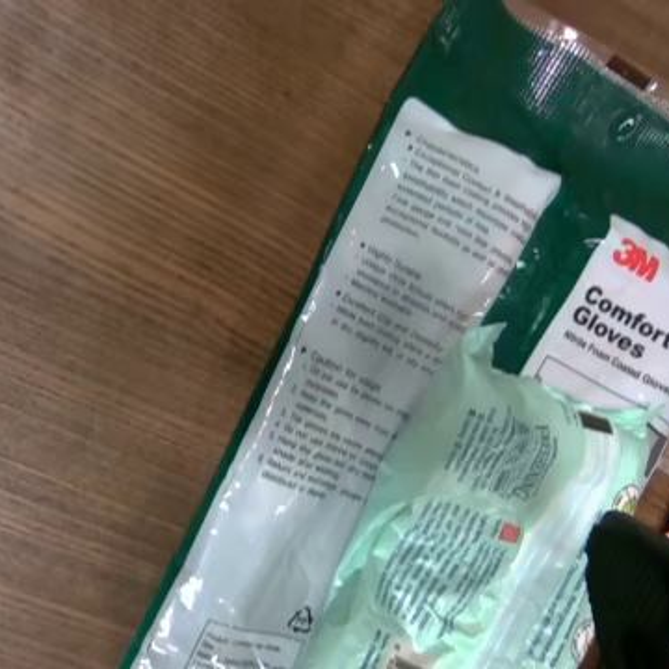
### If the camera turned away from the package at [562, 212] by mistake, from which edge of the view would the package at [562, 212] leave, left or right?
Right

### If the photo is cropped starting at the upper edge, would the package at [562, 212] be removed before the pale green packet at [511, 463]?
Yes

### Sorting the package at [562, 212] and the pale green packet at [511, 463] by pixel row counted from the top, smallest first, which ends up first in the list: the package at [562, 212] or the pale green packet at [511, 463]?
The package

